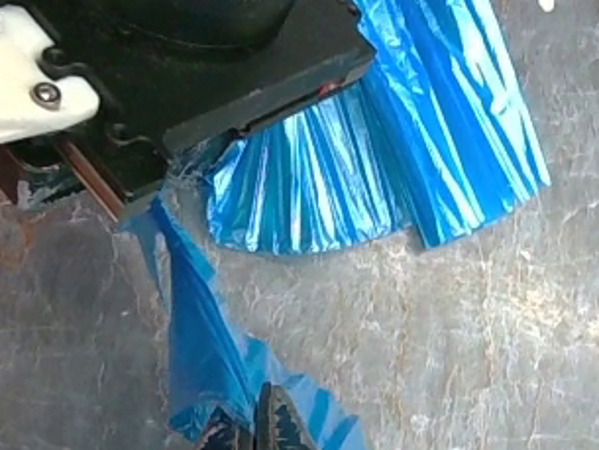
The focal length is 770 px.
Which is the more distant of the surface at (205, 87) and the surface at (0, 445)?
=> the surface at (0, 445)
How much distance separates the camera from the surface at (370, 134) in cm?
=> 28.2 cm
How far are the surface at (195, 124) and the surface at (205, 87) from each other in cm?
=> 1.0 cm
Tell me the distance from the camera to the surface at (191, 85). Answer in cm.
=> 15.9 cm
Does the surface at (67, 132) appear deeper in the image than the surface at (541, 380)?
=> nope
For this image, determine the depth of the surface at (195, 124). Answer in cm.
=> 15.6 cm
